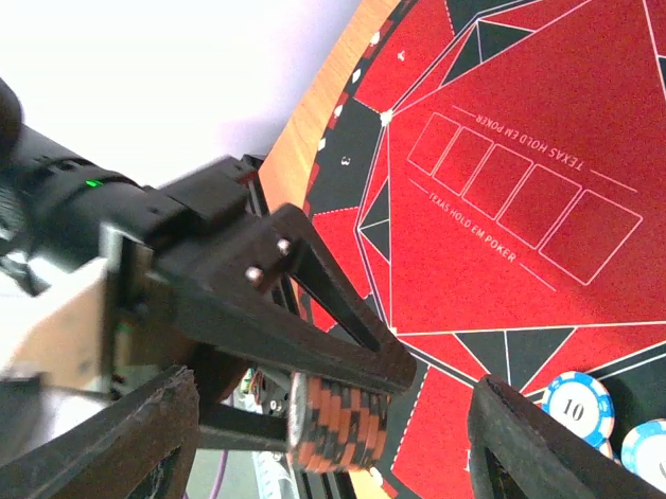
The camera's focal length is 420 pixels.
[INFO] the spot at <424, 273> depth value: 32.6 cm
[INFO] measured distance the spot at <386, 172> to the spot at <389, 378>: 27.8 cm
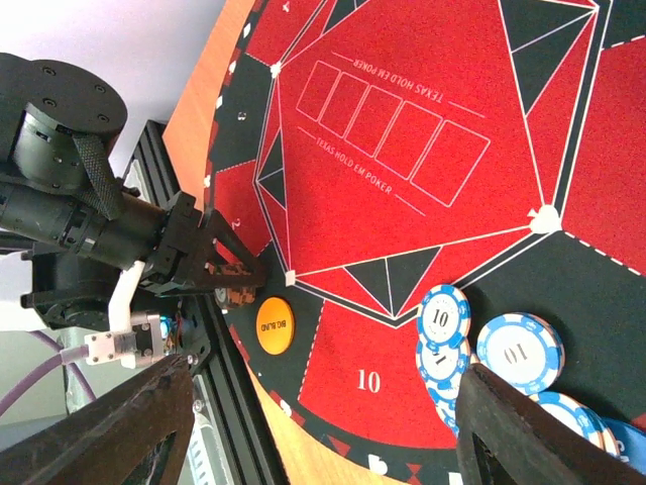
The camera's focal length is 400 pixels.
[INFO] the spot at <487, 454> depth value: 8.0 cm
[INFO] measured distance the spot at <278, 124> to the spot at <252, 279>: 14.9 cm
